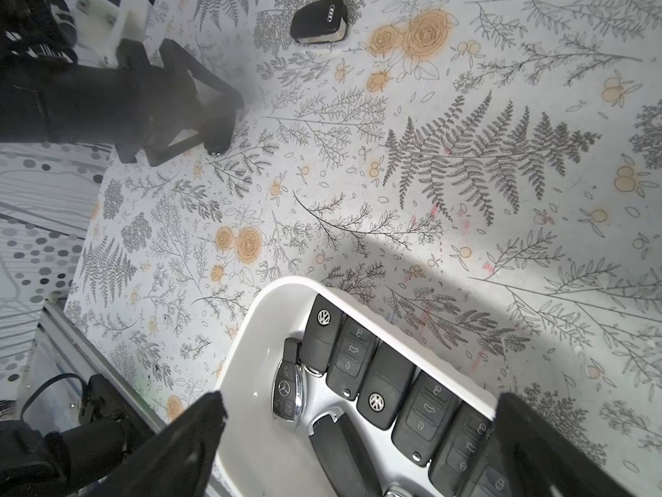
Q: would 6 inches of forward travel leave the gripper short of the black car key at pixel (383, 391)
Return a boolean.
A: False
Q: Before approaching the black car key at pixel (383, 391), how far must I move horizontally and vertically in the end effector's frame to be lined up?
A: Right 0.7 inches; down 4.2 inches
